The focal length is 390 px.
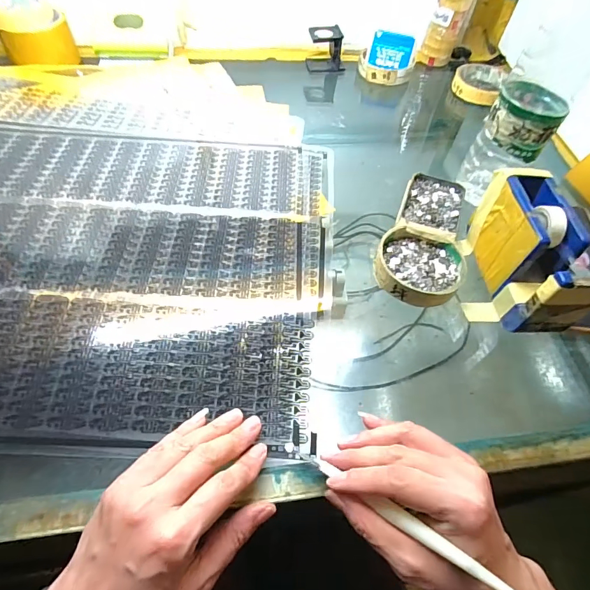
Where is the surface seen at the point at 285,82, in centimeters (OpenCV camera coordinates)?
(-1.6, -34.2, 63.5)

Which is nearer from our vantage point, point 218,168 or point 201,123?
point 218,168

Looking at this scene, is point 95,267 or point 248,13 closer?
point 95,267

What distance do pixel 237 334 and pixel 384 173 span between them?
0.56m

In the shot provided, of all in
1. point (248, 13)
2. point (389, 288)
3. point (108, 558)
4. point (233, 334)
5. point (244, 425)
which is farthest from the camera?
point (248, 13)

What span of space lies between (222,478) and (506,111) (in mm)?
392

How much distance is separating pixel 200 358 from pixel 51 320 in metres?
0.12

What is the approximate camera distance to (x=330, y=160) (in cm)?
45.5

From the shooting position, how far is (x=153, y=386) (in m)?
0.29

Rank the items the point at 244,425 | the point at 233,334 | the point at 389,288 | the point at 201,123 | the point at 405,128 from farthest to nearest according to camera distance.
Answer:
the point at 405,128 > the point at 201,123 > the point at 389,288 > the point at 233,334 > the point at 244,425

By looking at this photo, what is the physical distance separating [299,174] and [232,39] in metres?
0.34

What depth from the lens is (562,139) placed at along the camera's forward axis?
531 millimetres

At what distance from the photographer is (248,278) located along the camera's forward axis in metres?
0.35

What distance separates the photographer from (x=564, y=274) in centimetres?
28.6

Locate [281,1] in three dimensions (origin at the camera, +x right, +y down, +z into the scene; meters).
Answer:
(-0.022, -0.473, 0.637)

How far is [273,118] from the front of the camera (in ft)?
1.63

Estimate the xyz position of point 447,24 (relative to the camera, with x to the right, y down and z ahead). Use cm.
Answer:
(22.8, -40.4, 59.0)

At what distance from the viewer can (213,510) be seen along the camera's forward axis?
22.4 centimetres

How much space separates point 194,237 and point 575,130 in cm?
50.9

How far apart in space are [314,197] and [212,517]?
1.004 ft

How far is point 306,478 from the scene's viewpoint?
275 mm

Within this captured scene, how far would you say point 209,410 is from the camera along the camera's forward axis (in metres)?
0.29

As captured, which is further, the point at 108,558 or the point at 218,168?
the point at 218,168
